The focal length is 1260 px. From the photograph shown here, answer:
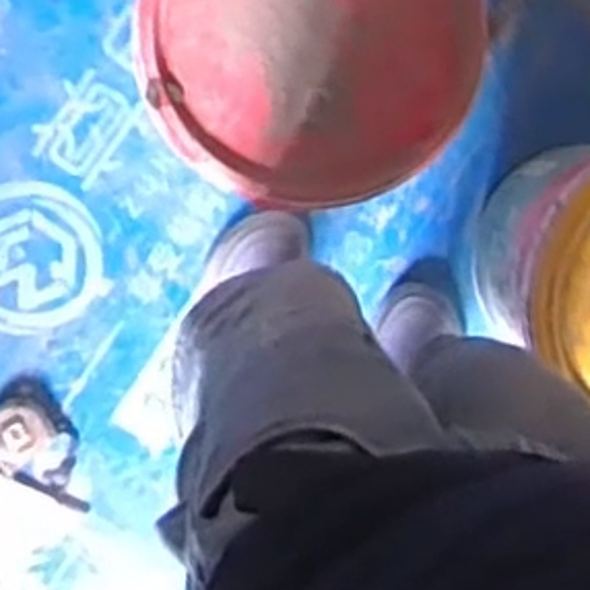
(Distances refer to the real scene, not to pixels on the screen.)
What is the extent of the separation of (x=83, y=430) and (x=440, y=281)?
42.3 centimetres

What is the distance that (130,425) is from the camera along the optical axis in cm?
143.1

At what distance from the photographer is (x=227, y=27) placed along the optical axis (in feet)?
3.60

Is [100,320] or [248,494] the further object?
[100,320]

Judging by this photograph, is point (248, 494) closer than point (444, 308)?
Yes

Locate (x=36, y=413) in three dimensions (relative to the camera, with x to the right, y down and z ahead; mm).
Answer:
(-273, 123, 1410)

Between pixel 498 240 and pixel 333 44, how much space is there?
0.34 m

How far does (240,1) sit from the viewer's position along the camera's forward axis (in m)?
1.09

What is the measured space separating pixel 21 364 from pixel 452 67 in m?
0.59

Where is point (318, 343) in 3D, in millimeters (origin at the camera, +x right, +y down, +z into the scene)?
(16, 30, 818)

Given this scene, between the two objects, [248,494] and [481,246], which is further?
[481,246]

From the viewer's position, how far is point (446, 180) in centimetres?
144.4

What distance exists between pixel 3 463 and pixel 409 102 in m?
0.59

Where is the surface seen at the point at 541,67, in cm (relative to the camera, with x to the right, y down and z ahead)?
(28.4, -26.1, 142.2)

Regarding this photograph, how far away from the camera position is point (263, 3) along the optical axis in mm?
1094

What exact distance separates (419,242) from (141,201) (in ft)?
1.03

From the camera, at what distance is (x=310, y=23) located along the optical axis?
3.613ft

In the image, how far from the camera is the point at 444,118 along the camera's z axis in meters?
1.13

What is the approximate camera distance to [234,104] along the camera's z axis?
1.09 metres

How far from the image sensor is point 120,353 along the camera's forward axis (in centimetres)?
143.1

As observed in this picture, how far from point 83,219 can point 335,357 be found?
2.190ft
